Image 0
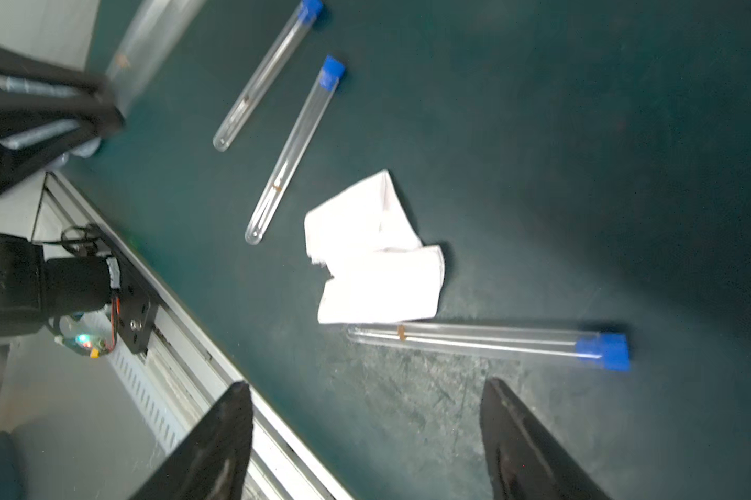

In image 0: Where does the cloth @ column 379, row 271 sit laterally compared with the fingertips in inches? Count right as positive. +0.5
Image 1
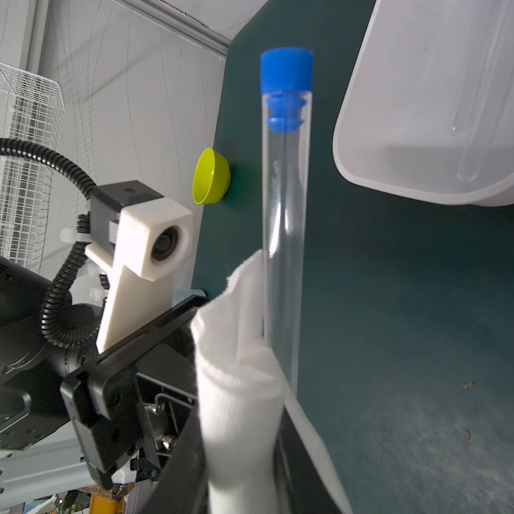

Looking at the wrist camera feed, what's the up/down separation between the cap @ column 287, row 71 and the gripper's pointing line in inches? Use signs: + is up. +3.7
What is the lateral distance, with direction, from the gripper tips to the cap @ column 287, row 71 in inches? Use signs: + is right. +0.5
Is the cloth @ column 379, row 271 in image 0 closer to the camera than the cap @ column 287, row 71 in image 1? No
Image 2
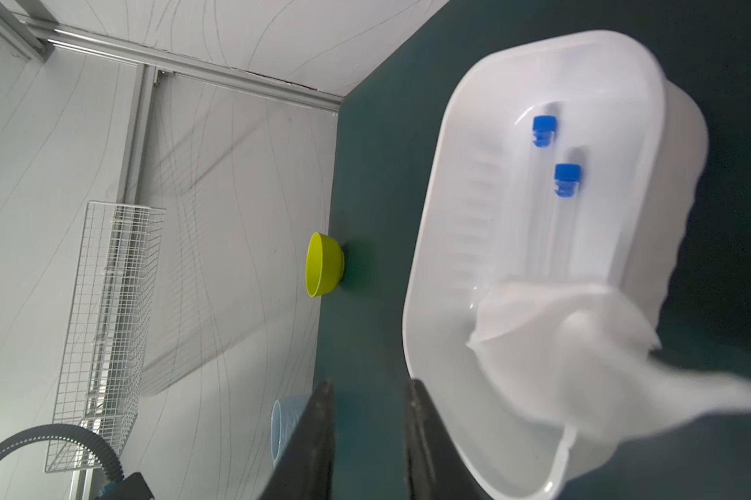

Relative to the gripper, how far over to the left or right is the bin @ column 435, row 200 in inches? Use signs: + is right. +2.4
